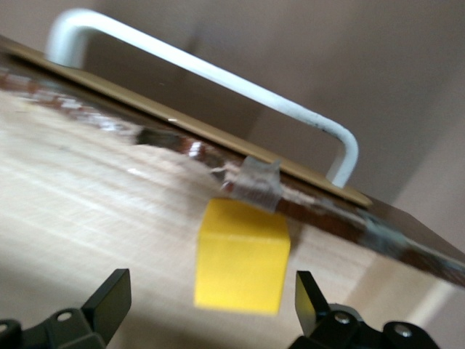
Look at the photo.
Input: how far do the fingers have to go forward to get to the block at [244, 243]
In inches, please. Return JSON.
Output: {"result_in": 0.2}
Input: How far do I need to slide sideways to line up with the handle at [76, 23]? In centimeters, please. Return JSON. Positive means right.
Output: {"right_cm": -6.5}
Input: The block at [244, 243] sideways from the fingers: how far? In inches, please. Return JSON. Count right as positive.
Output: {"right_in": 0.7}
